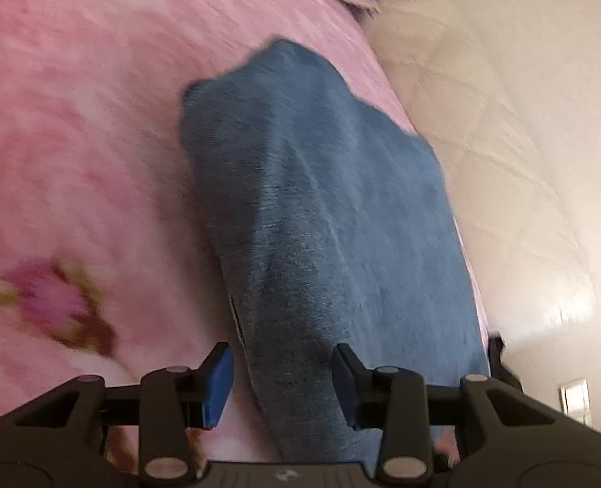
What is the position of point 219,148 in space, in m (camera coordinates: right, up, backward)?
(-0.035, 0.042, -0.173)

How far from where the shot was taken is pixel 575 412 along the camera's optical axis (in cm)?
84.4

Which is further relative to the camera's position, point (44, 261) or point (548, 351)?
point (548, 351)

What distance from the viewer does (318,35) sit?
60.8 centimetres

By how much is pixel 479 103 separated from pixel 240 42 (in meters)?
0.647

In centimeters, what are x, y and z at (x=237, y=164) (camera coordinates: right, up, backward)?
(-2.7, 3.4, -17.0)

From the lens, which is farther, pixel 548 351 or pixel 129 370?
pixel 548 351

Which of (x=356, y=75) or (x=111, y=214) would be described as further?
(x=356, y=75)

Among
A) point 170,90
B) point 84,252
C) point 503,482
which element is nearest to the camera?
point 503,482

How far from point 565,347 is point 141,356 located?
3.472 feet

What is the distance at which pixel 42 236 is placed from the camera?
0.473 feet

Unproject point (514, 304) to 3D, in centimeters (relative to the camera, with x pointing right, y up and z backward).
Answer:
(45.3, -12.5, -77.4)

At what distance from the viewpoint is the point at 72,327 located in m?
0.141

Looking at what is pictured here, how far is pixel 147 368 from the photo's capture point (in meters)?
0.161

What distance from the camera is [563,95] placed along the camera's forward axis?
0.871 meters

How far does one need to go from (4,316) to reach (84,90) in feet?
0.436

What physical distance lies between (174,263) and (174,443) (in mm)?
142

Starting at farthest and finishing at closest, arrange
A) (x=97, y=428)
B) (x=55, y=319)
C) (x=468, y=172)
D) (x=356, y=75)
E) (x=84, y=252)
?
(x=468, y=172) → (x=356, y=75) → (x=84, y=252) → (x=55, y=319) → (x=97, y=428)

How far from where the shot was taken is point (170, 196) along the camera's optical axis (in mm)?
218

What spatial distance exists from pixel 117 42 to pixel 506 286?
31.65 inches

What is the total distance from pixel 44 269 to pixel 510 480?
0.165m

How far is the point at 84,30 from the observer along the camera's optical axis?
207 mm

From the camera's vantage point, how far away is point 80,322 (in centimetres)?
14.5
